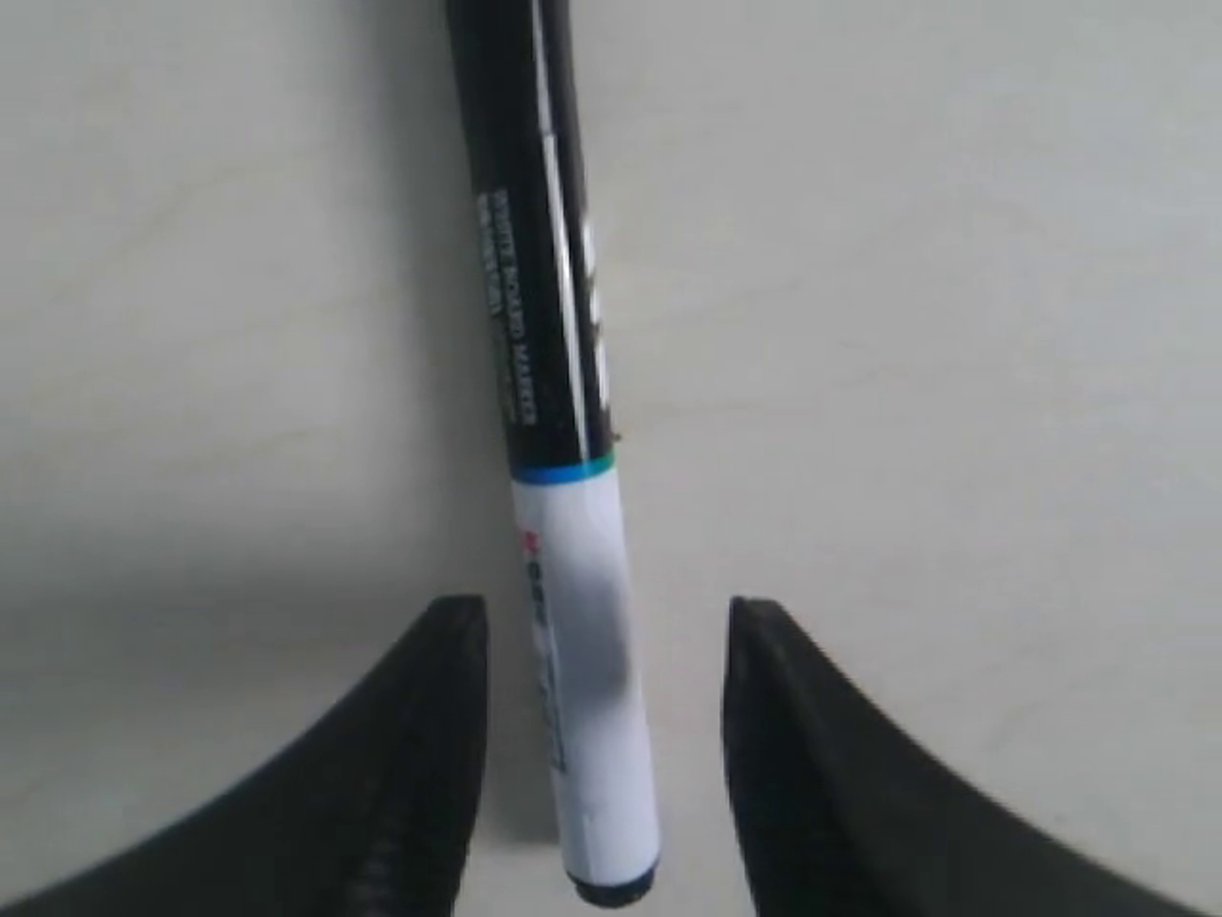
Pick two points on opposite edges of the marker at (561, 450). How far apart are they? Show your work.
Real span ≈ 1.3 cm
Opposite edges: (510, 456), (611, 445)
Span in the image = sqrt((611 - 510)^2 + (456 - 445)^2) = 102 px
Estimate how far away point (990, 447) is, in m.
0.137
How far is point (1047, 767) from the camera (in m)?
0.153
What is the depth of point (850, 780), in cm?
7.7
